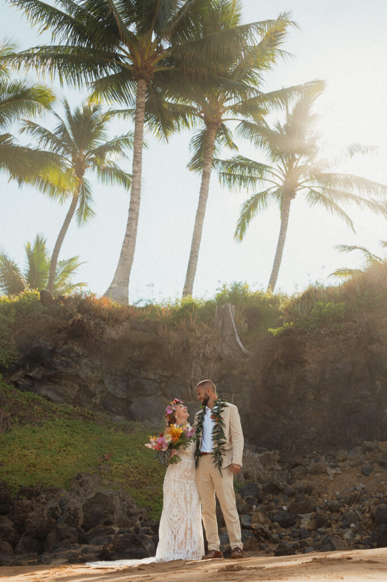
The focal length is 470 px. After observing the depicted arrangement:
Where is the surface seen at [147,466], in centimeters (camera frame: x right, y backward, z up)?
(-101, -1044, -388)

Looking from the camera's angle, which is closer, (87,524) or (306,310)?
(87,524)

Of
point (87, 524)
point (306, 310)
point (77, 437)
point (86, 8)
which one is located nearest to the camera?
point (87, 524)

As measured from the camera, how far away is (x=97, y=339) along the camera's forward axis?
13648 millimetres

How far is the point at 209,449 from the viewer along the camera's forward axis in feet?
20.1

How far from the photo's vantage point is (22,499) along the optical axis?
830 cm

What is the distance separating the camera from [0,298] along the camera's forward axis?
51.1 ft

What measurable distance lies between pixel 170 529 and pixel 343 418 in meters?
6.50

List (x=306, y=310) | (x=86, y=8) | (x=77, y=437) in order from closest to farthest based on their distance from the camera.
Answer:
(x=77, y=437)
(x=306, y=310)
(x=86, y=8)

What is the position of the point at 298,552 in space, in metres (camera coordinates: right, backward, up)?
(1.53, -6.83, -3.79)

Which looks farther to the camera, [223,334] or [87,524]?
[223,334]

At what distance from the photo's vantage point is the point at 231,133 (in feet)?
70.0

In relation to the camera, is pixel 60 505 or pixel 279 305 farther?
pixel 279 305

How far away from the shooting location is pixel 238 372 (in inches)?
513

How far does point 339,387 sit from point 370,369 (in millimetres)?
849

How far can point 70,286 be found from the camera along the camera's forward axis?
30188 mm

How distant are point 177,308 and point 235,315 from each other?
2056mm

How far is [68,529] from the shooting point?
7.49m

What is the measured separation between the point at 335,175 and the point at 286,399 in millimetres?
12860

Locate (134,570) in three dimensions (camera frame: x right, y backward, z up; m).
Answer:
(-0.66, -5.24, -3.11)

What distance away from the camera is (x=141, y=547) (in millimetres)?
6715

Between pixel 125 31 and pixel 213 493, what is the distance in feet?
48.6

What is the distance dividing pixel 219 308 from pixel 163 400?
3.14m
